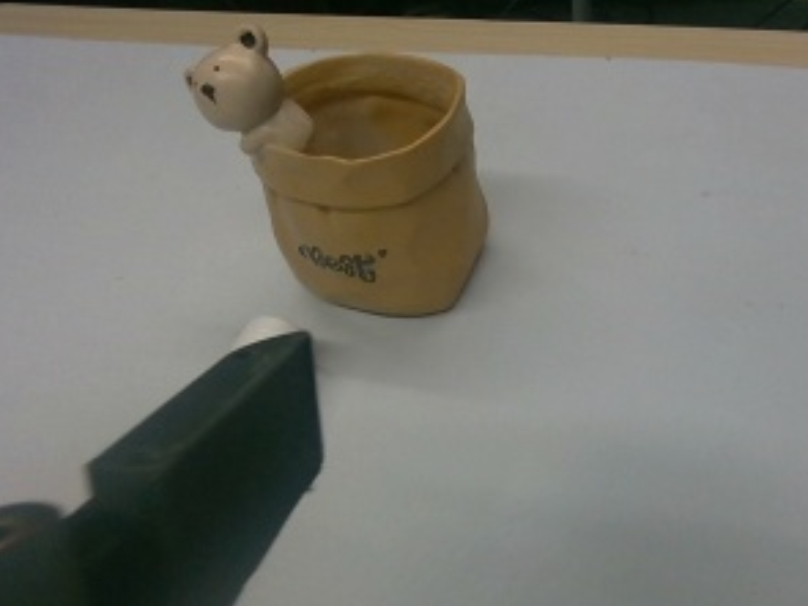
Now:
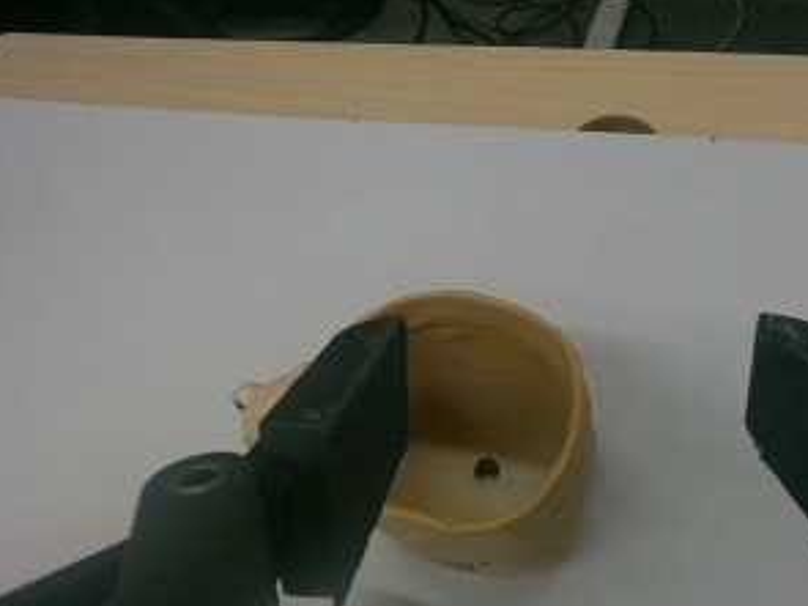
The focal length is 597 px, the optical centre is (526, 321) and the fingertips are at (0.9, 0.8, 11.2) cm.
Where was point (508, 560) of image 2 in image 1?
[401, 246]
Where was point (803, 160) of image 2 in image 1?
[676, 72]
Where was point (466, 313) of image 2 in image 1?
[383, 73]
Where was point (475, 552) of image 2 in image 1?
[365, 240]
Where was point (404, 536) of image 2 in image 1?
[294, 231]
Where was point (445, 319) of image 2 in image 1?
[364, 82]
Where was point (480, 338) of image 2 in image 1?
[397, 115]
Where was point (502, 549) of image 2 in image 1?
[391, 228]
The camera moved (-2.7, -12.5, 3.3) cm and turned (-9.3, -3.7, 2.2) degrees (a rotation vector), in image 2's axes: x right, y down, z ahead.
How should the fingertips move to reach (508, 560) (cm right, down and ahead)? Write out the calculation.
In image 1: (401, 246)
Lens distortion: small
Without the rotation = (401, 246) rotated by (9.3, 3.7, -2.2) degrees = (433, 150)
Disparity in y = 150 - 560 = -410 px
Pixels from centre = 150 - 321 = -171 px
Depth = (focal length * move down - pixels from centre * move ahead) / disparity = (597 * (-12.5) - (-171) * 3.3) / (-410) = (-7462.5 - (-564.3)) / (-410) = -6898.2 / (-410) = 16.8 cm
Right of the camera = (x - centre x) * depth / focal length = (508 - 526) * 16.8 / 597 = -0.5 cm
Down from the camera = (y - centre y) * depth / focal length = (560 - 321) * 16.8 / 597 = 6.7 cm
From the fingertips = (right, down, depth) - fingertips = (-0.5, 6.7, 16.8) - (0.9, 0.8, 11.2) = (-1.4, 5.9, 5.6) cm
Between the fingers? no
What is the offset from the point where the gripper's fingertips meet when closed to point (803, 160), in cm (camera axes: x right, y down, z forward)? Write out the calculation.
In image 1: (676, 72)
Lens distortion: small
Without the rotation = (676, 72) rotated by (9.3, 3.7, -2.2) degrees = (721, -65)
Disparity in y = -65 - 160 = -225 px
Pixels from centre = -65 - 321 = -386 px
Depth = (focal length * move down - pixels from centre * move ahead) / disparity = (597 * (-12.5) - (-386) * 3.3) / (-225) = (-7462.5 - (-1273.8)) / (-225) = -6188.7 / (-225) = 27.5 cm
Right of the camera: about 12.9 cm
Down from the camera: about -7.5 cm
From the fingertips = (right, down, depth) - fingertips = (12.9, -7.5, 27.5) - (0.9, 0.8, 11.2) = (12.0, -8.3, 16.3) cm
Between the fingers? no
